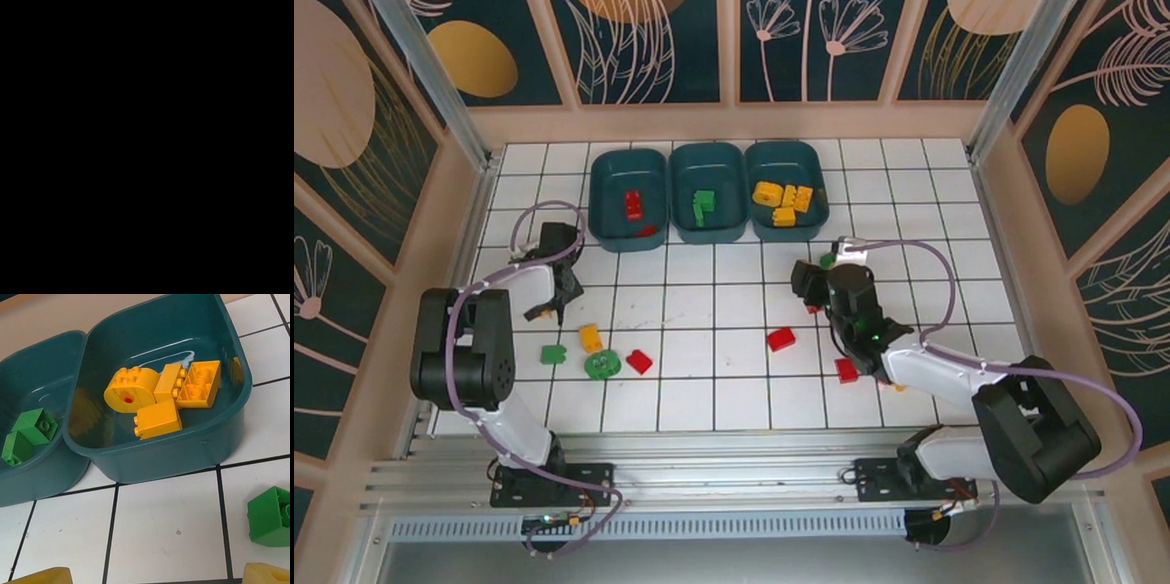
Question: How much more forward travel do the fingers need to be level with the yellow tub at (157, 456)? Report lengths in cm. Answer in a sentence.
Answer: Moving straight along its axis, the tool tip reaches the level of the yellow tub at (157, 456) after 14.8 cm.

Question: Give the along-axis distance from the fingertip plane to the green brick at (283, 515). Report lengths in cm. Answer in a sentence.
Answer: The forward offset of the green brick at (283, 515) from the gripper's fingertips along the gripper's axis is 9.3 cm.

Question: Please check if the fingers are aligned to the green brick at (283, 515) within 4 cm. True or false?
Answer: false

